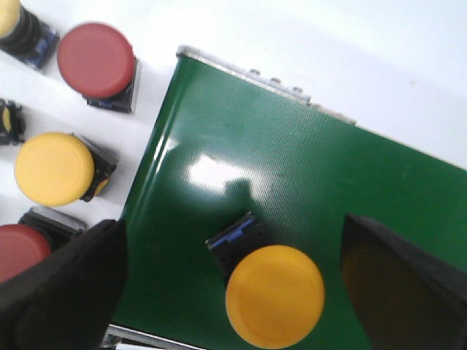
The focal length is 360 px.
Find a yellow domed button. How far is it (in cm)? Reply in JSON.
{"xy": [55, 168], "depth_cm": 18.5}
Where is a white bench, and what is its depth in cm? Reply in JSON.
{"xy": [349, 52], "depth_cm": 28.8}
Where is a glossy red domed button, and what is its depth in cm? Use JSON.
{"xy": [96, 59], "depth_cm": 18.7}
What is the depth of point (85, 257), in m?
0.085
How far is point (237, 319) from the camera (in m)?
0.147
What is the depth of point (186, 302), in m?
0.203
